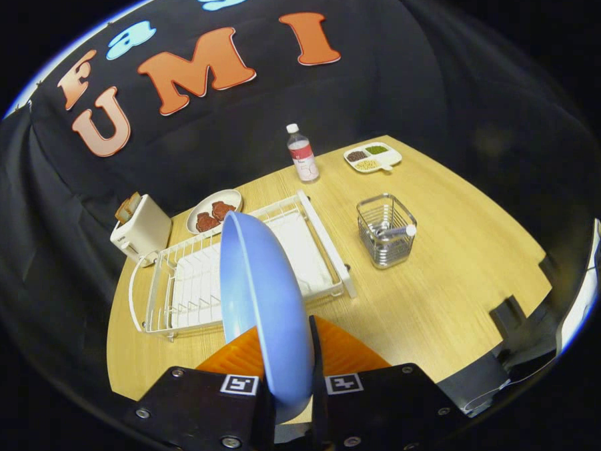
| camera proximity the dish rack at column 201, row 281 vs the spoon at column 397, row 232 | The spoon. |
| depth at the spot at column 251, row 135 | 68 centimeters. |
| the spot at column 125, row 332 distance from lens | 38 centimeters. |
